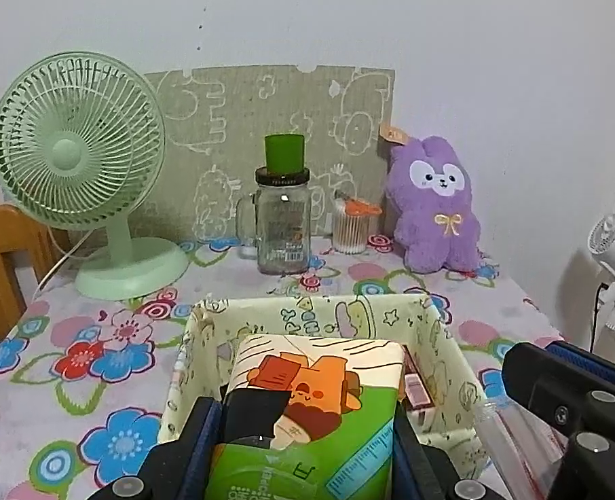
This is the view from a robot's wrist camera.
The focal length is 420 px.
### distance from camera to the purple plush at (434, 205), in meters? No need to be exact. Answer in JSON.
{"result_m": 0.58}

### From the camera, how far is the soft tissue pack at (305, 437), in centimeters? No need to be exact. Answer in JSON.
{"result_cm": 9}

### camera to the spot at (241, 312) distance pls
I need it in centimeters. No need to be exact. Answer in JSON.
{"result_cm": 32}

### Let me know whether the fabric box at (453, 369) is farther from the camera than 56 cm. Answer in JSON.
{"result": false}

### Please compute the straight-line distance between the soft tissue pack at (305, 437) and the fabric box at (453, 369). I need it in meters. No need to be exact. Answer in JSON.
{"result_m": 0.20}

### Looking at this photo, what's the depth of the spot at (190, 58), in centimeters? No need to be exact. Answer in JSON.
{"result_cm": 57}

